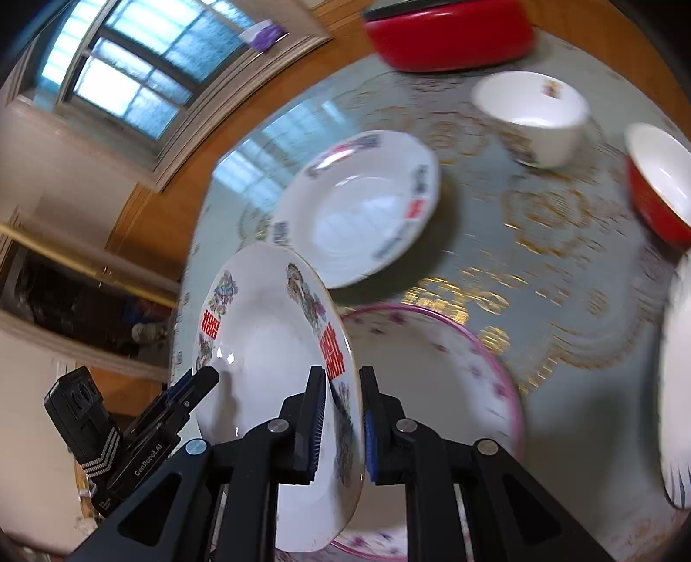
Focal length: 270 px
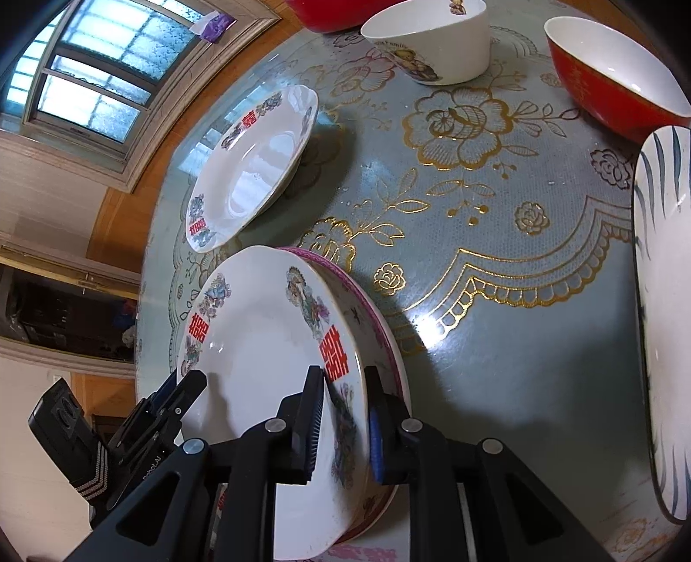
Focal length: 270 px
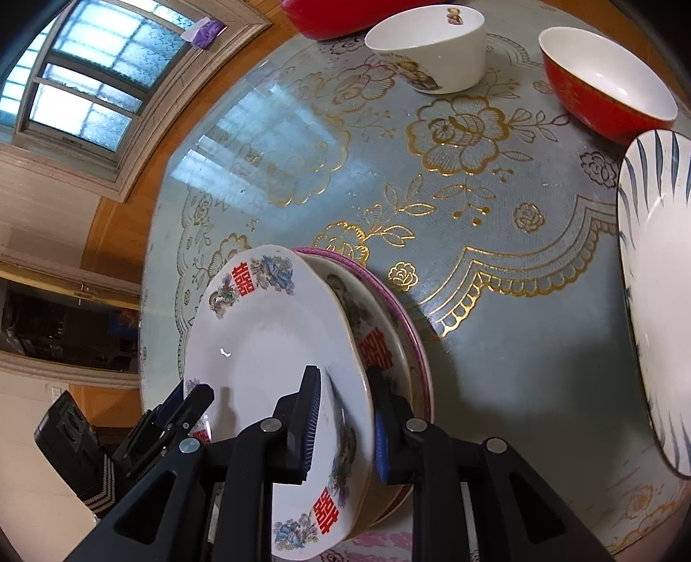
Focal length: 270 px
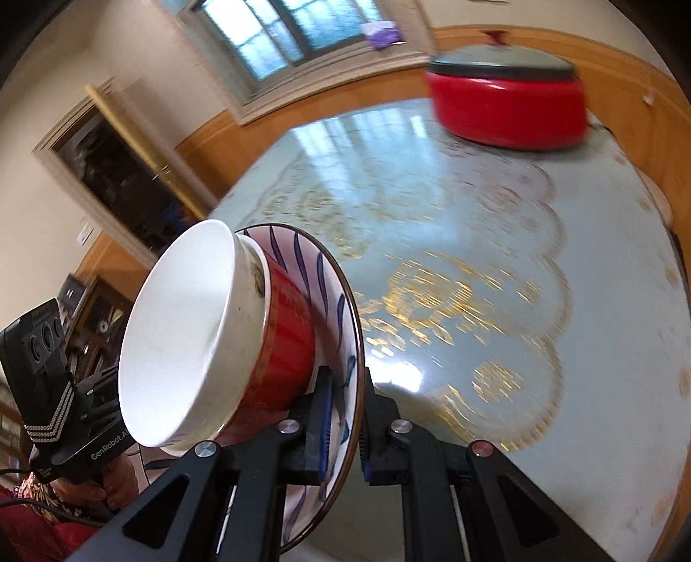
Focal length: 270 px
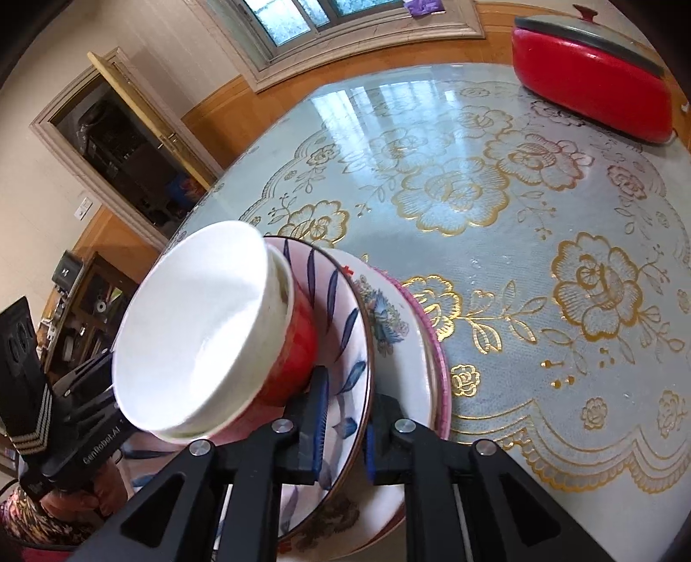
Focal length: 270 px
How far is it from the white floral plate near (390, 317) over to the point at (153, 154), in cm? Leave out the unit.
365.2
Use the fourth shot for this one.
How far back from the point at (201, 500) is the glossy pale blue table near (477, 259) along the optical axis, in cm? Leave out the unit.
21.8
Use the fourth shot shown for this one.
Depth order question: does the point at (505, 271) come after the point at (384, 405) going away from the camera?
yep
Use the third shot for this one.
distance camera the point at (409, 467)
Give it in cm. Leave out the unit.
5.9
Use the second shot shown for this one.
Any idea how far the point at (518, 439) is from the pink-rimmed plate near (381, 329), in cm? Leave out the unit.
9.1
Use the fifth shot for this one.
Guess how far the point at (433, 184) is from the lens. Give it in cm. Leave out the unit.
23.7
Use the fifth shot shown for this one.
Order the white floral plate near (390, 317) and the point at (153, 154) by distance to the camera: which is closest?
white floral plate near (390, 317)
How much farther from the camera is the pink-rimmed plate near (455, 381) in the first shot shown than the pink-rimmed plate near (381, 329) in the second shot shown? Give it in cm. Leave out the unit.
5.9
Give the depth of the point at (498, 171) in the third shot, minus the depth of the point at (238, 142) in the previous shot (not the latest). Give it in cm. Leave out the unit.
-163.0
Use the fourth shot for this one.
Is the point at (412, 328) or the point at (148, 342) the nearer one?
point at (148, 342)
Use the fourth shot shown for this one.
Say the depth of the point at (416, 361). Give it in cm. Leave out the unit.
22.5
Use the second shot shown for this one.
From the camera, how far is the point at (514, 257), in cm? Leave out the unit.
12.0
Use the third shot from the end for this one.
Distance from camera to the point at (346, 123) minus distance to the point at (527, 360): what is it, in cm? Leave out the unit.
12.1
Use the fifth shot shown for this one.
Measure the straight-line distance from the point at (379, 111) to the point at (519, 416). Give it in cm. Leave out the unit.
45.4
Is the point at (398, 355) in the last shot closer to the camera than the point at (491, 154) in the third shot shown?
yep
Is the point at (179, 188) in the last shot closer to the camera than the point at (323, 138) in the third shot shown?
nope
